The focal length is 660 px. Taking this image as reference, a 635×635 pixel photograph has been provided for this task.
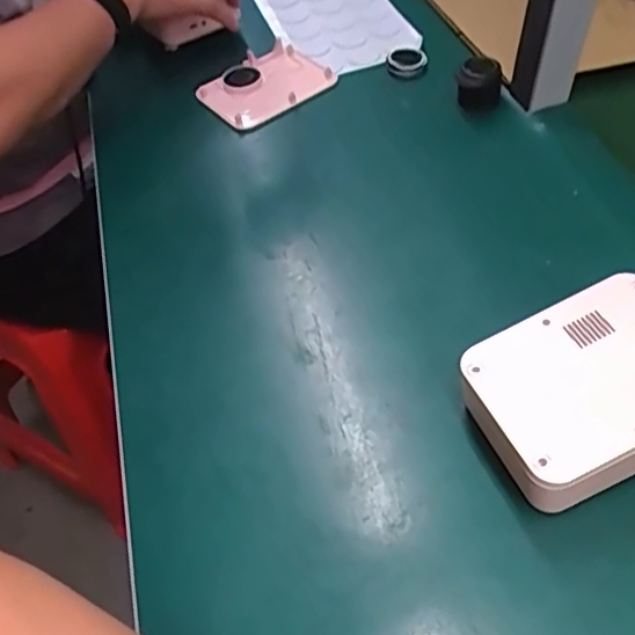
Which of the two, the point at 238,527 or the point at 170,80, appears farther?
the point at 170,80

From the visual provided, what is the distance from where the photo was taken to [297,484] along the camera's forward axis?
407 mm

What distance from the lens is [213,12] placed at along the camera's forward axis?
0.677m

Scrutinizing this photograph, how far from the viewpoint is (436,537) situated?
378 mm

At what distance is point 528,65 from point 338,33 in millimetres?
230

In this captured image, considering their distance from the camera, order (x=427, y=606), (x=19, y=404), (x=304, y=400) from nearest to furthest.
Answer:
1. (x=427, y=606)
2. (x=304, y=400)
3. (x=19, y=404)

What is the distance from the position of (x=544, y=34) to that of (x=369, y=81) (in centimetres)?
17.9

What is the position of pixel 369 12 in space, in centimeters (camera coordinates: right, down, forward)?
(5.8, -34.5, 74.4)

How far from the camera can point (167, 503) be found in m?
0.404

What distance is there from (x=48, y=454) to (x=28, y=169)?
2.008 feet

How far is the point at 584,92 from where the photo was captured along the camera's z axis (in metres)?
0.614

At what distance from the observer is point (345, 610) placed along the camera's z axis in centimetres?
36.4

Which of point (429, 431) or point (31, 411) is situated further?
point (31, 411)

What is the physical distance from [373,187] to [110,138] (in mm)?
239

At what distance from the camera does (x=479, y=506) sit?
385 millimetres

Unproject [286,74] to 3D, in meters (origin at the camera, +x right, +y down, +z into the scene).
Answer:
(-0.032, -0.250, 0.677)

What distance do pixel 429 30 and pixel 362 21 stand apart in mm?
78

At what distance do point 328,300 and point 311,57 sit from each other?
339 mm

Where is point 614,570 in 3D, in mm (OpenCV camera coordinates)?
(161, 137, 355)

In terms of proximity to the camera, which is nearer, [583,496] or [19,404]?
[583,496]

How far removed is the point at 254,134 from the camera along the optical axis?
2.099 ft

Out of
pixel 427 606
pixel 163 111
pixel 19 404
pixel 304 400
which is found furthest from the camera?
pixel 19 404

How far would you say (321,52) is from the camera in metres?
0.710
